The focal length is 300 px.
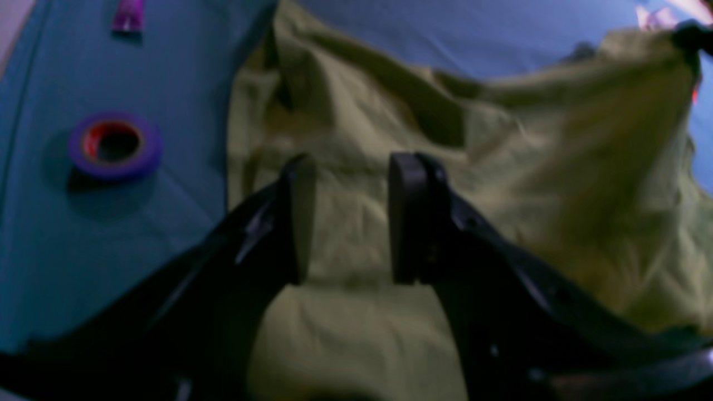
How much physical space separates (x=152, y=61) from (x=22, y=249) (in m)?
0.169

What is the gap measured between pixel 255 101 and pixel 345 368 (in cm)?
22.9

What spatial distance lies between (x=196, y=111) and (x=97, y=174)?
0.286 feet

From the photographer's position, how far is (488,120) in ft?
0.968

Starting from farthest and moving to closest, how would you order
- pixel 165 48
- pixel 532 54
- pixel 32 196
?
pixel 532 54, pixel 165 48, pixel 32 196

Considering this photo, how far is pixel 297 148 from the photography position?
257mm

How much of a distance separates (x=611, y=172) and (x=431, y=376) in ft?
0.840

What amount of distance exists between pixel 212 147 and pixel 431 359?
0.242 metres

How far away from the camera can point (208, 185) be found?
0.235 m

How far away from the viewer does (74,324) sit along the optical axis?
18.2 cm

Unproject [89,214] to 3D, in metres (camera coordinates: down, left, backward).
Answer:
(0.007, 0.188, -0.206)

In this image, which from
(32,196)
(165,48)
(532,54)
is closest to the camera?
(32,196)

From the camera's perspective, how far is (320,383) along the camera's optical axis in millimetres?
208

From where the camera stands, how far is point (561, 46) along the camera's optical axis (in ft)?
1.351

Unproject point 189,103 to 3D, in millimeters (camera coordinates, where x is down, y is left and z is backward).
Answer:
(-84, 145, -253)

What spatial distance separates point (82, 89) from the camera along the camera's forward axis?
0.763ft

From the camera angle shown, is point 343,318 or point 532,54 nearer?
point 343,318

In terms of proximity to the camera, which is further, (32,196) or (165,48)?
(165,48)

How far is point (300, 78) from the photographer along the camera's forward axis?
280mm

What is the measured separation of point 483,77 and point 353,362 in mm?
325

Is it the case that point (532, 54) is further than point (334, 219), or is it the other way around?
point (532, 54)

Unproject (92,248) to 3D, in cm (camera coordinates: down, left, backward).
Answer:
(3.0, 18.1, -20.0)

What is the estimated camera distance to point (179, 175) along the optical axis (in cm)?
23.2
